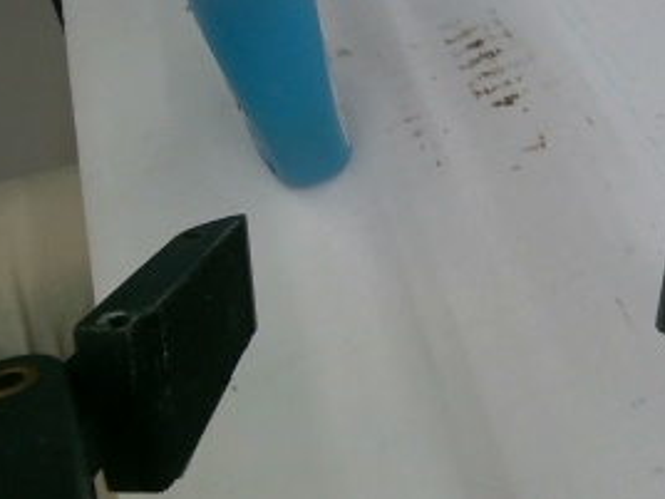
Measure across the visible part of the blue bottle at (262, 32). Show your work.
Actual size ≈ 3.9 cm
Edge pixels: (217, 56), (313, 5)
Size in the image = sqrt((313 - 217)^2 + (56 - 5)^2) = 109 px
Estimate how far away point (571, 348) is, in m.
0.245
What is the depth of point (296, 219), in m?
0.279
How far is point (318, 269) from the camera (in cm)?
26.7
